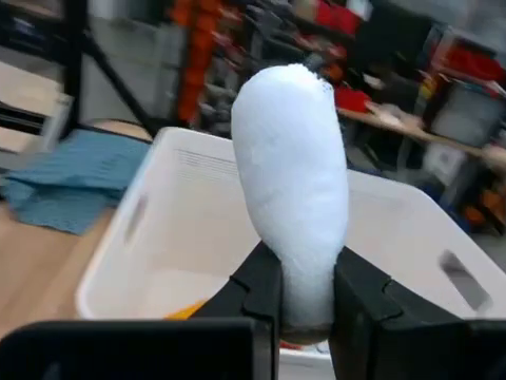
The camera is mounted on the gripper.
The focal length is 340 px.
Please tell me how long the white cylinder is. Write numbers in words.
Answer: seven centimetres
width check, the white cylinder vs 1 centimetre: is it wider
Write 1 for yes and 0 for no.
Answer: 1
